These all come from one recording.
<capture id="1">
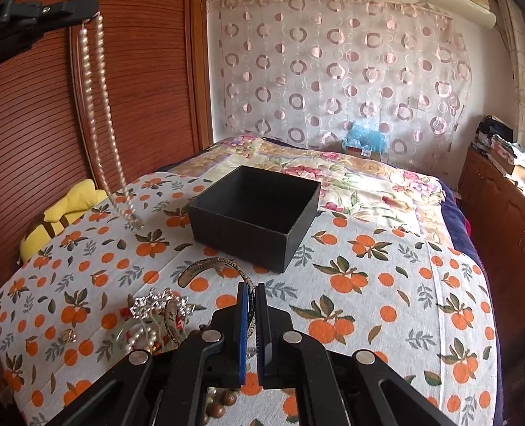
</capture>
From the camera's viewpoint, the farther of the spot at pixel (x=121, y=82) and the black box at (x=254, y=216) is the spot at pixel (x=121, y=82).
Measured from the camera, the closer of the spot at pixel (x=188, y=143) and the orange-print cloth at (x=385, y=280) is the orange-print cloth at (x=385, y=280).
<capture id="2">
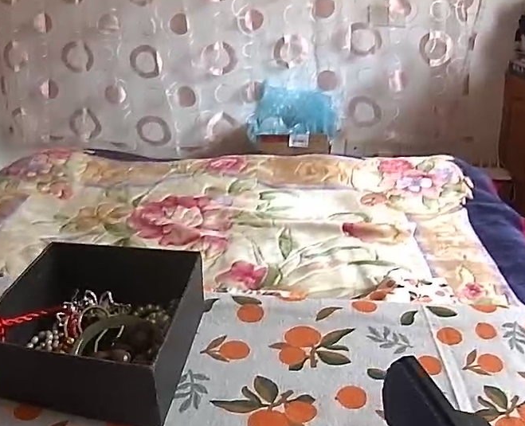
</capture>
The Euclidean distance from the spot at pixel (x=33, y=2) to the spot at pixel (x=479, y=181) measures 196 cm.
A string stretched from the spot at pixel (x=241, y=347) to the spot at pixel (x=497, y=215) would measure 106 cm.
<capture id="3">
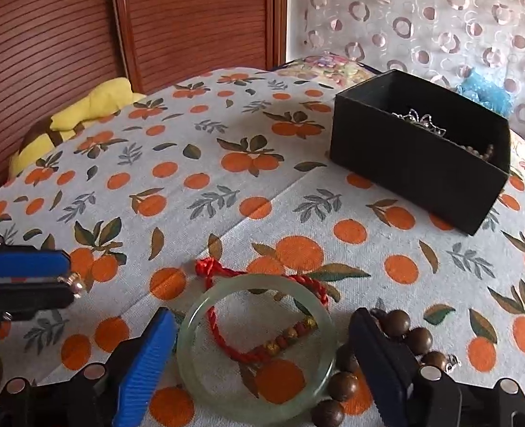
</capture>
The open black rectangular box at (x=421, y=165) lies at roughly 17 cm from the camera.
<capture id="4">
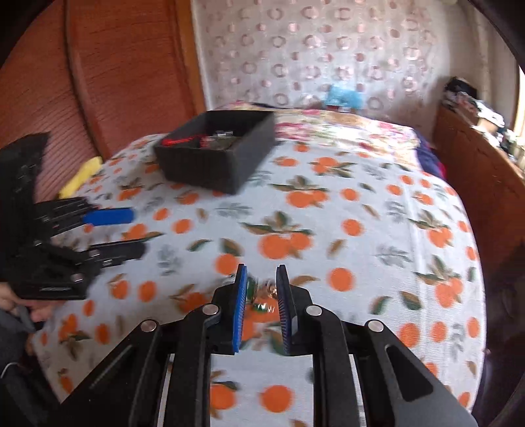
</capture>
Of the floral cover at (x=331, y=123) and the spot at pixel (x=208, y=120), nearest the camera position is the spot at pixel (x=208, y=120).
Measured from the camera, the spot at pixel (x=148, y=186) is 26 cm away.
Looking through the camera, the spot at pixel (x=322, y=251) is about 17 cm away.
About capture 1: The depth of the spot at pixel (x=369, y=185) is 107 cm.
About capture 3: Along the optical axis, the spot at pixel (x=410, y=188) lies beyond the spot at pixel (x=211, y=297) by 5 cm.
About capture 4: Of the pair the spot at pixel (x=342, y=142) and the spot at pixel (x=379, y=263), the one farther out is the spot at pixel (x=342, y=142).
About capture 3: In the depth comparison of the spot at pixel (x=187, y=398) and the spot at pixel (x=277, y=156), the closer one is the spot at pixel (x=187, y=398).
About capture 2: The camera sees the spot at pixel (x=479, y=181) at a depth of 136 cm.
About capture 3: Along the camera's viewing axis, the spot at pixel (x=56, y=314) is 13 cm out.
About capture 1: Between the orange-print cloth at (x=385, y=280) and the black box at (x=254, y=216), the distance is 20 cm.
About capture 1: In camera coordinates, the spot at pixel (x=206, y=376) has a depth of 6 cm.
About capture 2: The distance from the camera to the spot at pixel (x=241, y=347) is 35 cm.
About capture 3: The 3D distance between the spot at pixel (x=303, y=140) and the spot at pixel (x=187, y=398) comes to 21 cm.
